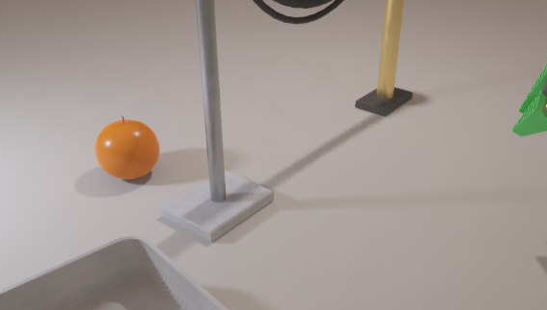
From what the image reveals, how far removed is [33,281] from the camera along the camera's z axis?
0.508 meters

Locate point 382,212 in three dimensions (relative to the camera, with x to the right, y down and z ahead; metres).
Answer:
(0.135, 0.071, 0.682)

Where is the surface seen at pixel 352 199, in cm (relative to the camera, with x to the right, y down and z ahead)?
(10.2, 5.6, 70.9)

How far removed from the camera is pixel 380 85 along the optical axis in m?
0.945

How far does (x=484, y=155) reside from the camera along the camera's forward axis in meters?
0.809

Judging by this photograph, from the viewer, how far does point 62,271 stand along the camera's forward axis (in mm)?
524

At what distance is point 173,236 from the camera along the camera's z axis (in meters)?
0.645

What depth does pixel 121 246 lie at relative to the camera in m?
0.557

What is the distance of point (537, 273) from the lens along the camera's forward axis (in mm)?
579

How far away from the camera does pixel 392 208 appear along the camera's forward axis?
68.9 centimetres

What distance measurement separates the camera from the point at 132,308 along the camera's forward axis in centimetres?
54.2

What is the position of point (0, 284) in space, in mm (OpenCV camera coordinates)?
(-273, 130, 580)
